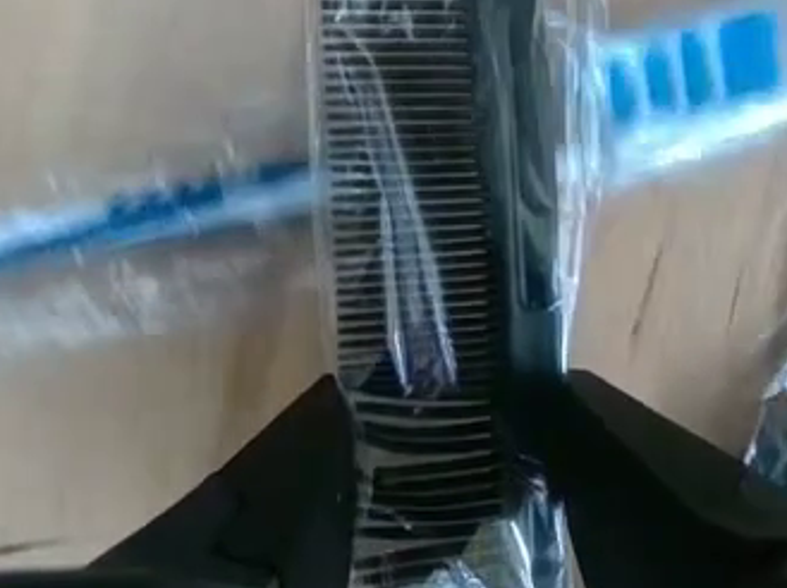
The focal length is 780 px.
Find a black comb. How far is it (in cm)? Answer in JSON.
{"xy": [441, 127], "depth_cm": 10.0}
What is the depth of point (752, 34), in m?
0.10
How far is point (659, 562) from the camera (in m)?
0.07
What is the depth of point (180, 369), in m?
0.11
